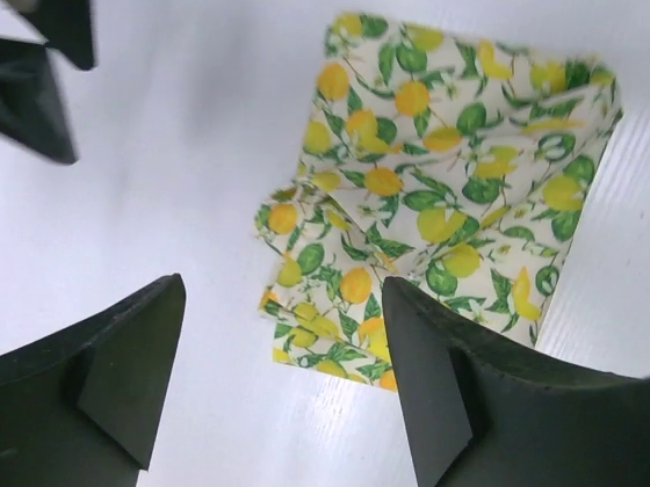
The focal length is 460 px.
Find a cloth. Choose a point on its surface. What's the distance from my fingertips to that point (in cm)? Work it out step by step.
Where the fingertips would meet: at (281, 284), depth ≈ 14.9 cm
Cloth: at (454, 147), depth ≈ 27.0 cm
Ahead = object depth − fingertip depth = 27.0 − 14.9 = 12.1 cm
Right of the fingertips ≈ 9.8 cm
Down from the fingertips ≈ -6.8 cm
Total distance = √(ahead² + right² + down²) = √(12.1² + 9.8² + (-6.8)²) = 17.0 cm
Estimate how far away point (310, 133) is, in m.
0.31
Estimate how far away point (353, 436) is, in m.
0.33
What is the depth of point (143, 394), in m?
0.10
